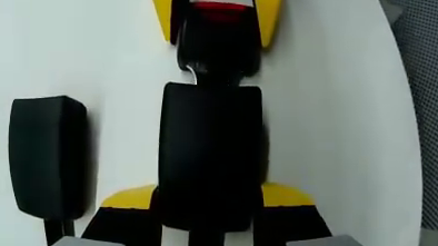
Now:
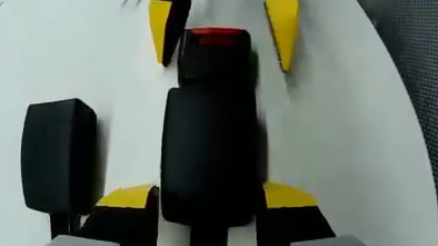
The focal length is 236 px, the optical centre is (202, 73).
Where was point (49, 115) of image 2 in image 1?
[35, 112]
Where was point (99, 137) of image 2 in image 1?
[90, 134]
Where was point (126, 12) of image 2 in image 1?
out of view
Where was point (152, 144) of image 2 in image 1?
[147, 143]
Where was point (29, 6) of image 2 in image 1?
out of view
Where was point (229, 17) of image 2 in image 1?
out of view
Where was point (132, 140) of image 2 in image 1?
[126, 137]
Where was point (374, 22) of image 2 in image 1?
[391, 17]
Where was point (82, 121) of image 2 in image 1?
[71, 120]
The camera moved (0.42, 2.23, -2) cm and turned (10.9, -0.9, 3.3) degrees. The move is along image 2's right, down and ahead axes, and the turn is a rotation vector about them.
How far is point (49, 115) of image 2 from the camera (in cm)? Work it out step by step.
In image 1: (35, 112)
Lens distortion: too large to triangulate
Depth by eye ≈ 12.6 cm
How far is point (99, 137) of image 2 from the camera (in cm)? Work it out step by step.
In image 1: (90, 134)
Lens distortion: too large to triangulate
Depth by eye ≈ 14.7 cm
